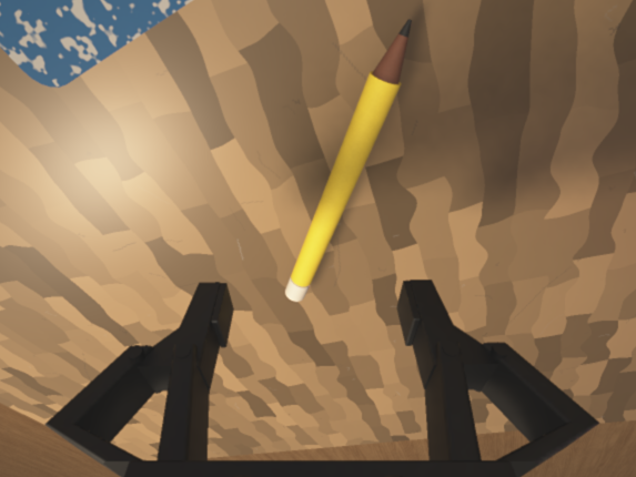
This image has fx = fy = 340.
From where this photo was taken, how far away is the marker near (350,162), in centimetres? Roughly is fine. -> About 14 centimetres.
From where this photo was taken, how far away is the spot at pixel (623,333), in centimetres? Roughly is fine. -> About 23 centimetres.
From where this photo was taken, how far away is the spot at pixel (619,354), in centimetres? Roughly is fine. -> About 24 centimetres.
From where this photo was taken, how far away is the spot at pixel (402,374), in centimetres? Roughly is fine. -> About 27 centimetres.
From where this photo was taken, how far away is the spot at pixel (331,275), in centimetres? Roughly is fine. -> About 20 centimetres.
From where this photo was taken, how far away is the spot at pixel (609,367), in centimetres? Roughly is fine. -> About 26 centimetres.
